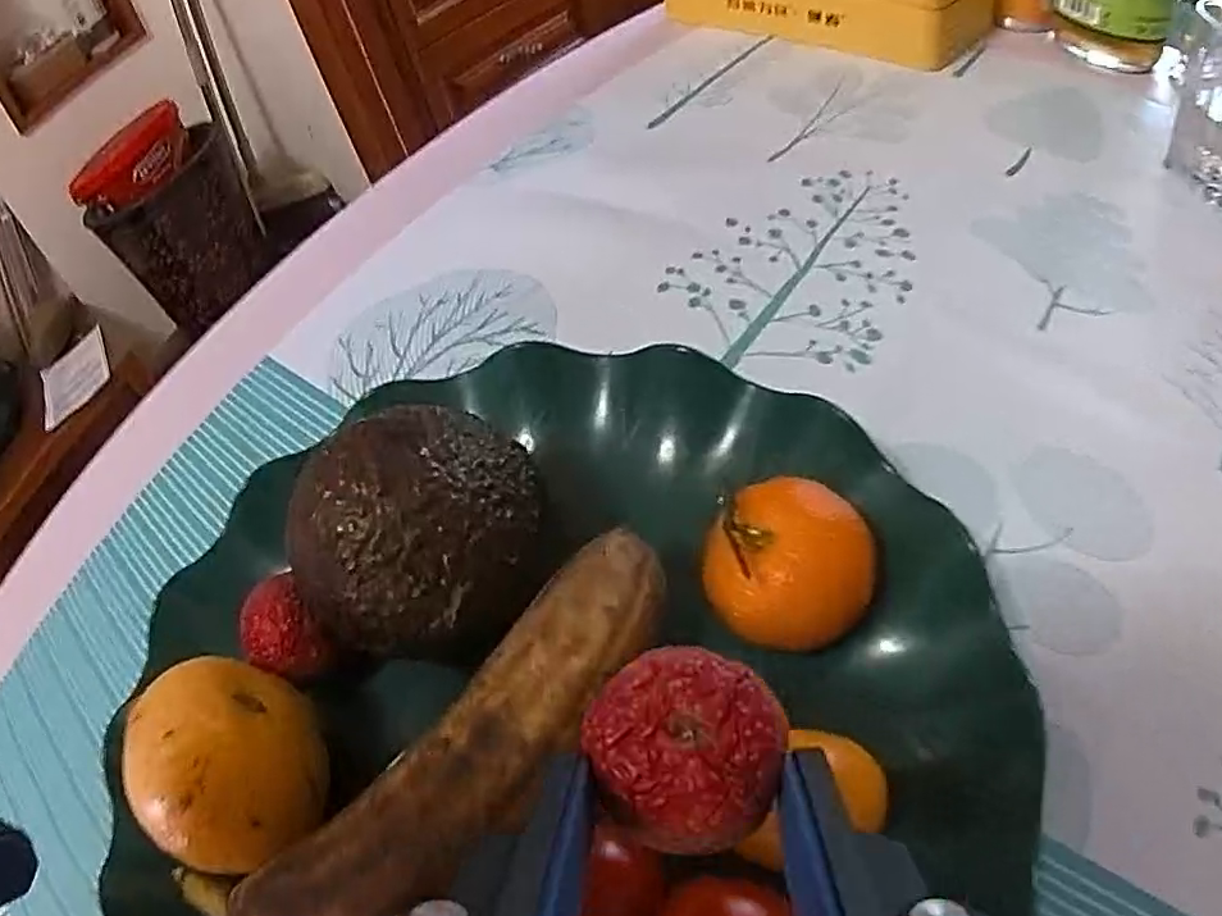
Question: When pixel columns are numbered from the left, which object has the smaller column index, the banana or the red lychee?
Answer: The banana.

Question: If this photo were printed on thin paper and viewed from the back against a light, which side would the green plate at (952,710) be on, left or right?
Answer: Left.

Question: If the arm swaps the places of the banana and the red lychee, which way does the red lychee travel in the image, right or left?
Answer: Left.

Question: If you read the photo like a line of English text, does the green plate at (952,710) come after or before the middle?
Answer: After.

